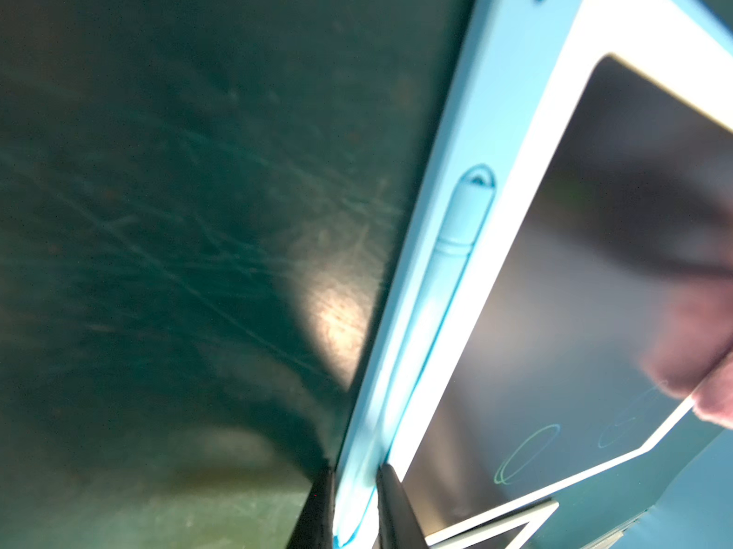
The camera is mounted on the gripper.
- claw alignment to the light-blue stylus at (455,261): Right by 0.020 m; up by 0.061 m.
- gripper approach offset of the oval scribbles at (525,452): 0.027 m.
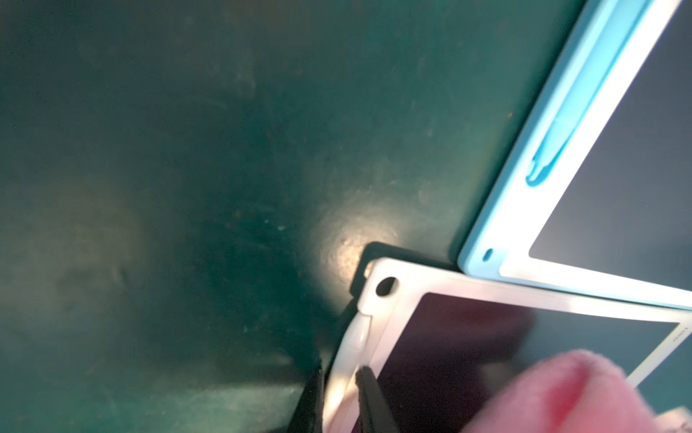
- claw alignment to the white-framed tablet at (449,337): Right by 0.043 m; up by 0.003 m.
